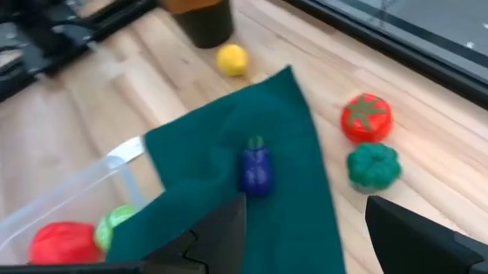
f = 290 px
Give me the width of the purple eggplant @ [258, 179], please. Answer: I'd estimate 33mm.
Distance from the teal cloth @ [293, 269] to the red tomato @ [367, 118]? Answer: Looks like 166mm.
